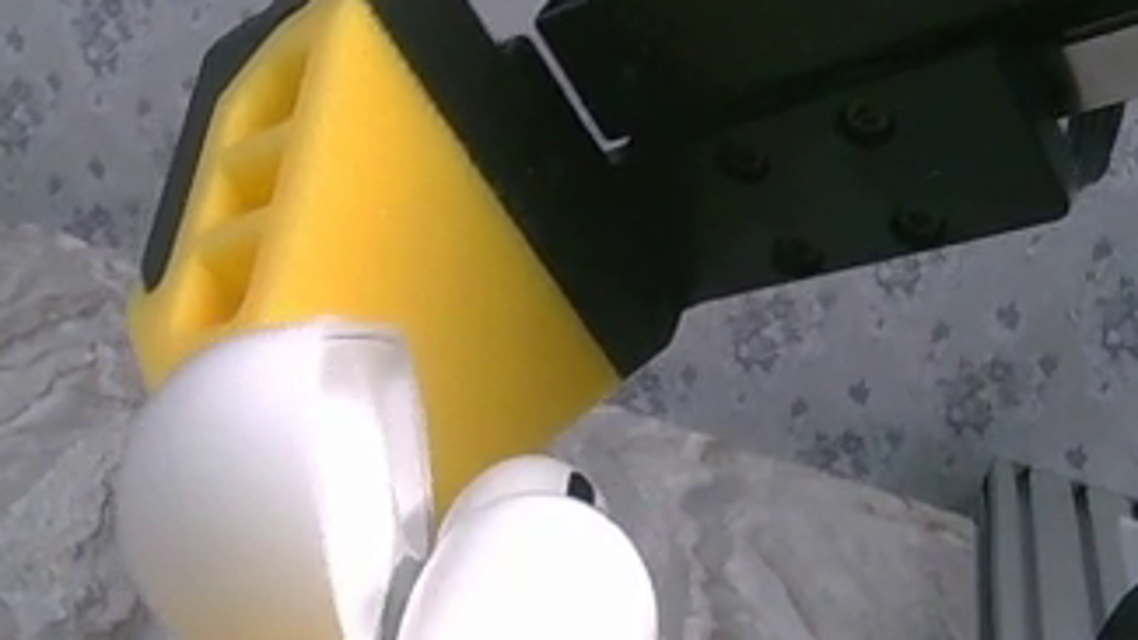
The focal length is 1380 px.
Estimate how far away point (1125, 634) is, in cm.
39.6
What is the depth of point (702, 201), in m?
0.17
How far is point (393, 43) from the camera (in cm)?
14.6
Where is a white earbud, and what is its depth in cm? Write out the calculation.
Location: (530, 617)
Endpoints: (404, 608), (656, 608)
Apparent size = 656 - 404 = 252 px
Real size: about 1.5 cm
Distance = focal length * real size / apparent size = 1380 * 1.5 / 252 = 8.2 cm
